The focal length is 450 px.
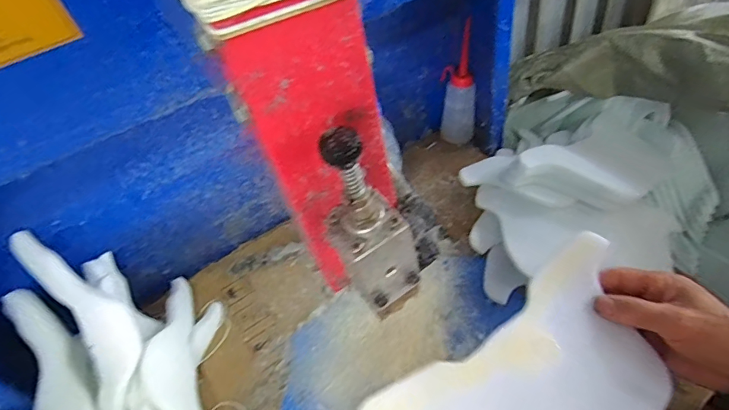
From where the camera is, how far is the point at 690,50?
54.4 centimetres

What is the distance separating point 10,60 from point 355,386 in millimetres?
413

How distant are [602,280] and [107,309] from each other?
0.477m

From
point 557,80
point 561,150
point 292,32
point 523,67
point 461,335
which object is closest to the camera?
point 292,32

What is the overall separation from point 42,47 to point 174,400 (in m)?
0.347

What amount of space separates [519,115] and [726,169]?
0.319 meters

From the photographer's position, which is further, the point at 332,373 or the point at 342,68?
the point at 332,373

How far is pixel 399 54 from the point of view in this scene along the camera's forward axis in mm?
611

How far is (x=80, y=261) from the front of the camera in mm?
532

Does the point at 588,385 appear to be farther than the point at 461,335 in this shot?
No

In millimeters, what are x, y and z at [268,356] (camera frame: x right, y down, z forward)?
(-109, 176, 548)

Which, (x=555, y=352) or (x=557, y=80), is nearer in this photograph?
(x=555, y=352)

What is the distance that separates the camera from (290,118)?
197mm

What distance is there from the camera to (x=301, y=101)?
19.5cm

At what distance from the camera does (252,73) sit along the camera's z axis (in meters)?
0.175

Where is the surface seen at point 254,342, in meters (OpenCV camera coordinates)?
(-0.129, 0.163, 0.563)

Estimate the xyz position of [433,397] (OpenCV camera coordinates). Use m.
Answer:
(0.052, 0.141, 0.338)

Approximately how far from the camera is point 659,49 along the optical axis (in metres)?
0.569

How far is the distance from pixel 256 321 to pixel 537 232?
360 millimetres

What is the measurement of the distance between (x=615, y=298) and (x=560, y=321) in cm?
5.1

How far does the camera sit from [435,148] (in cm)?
70.3

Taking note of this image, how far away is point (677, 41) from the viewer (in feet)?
1.818

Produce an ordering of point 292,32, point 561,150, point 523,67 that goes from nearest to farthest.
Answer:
point 292,32
point 561,150
point 523,67
